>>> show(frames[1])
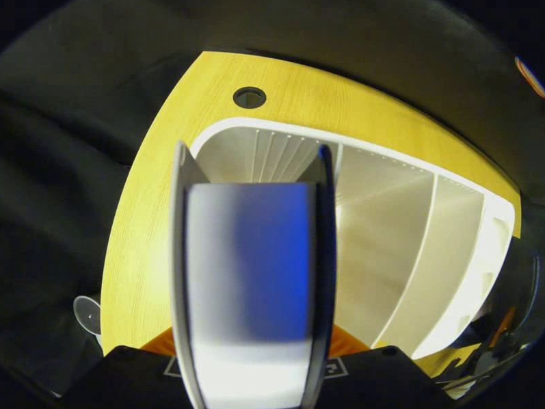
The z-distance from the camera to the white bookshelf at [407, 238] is 0.156 m.
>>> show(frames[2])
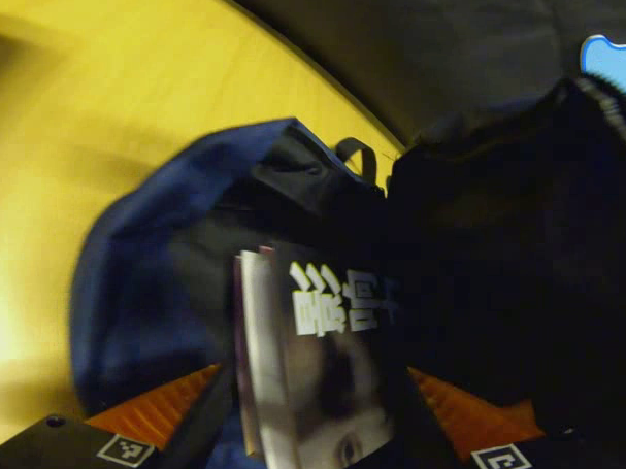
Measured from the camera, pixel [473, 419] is 0.090 m away.
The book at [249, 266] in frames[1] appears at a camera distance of 0.072 m.
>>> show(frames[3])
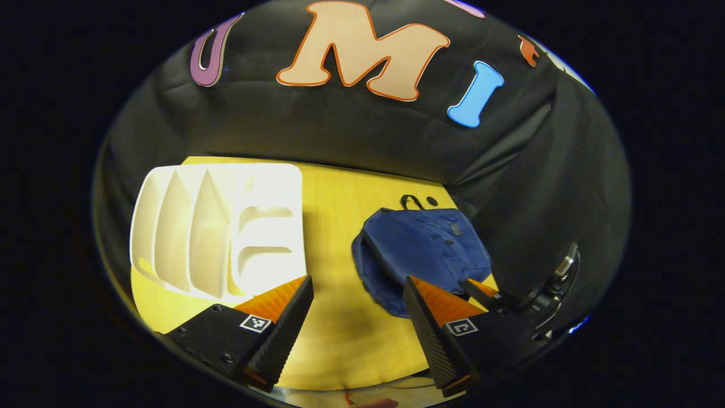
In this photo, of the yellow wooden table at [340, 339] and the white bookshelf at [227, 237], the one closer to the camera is the yellow wooden table.
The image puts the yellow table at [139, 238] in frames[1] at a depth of 0.280 m.
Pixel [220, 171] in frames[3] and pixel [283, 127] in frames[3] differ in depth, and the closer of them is pixel [220, 171] in frames[3].
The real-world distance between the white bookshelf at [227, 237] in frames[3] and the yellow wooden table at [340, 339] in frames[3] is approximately 0.352 m.
